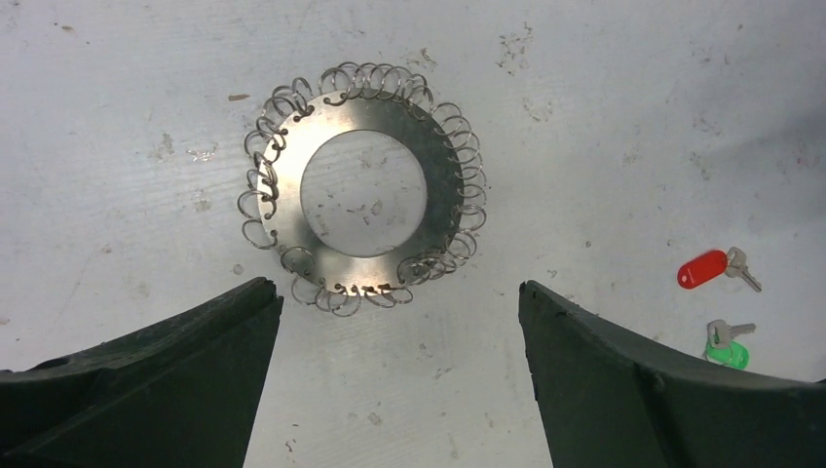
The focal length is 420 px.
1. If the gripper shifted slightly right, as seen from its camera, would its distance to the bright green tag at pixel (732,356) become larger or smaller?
smaller
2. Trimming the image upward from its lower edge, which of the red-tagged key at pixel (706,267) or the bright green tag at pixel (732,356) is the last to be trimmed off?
the red-tagged key
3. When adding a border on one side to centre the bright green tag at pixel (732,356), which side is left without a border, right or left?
left
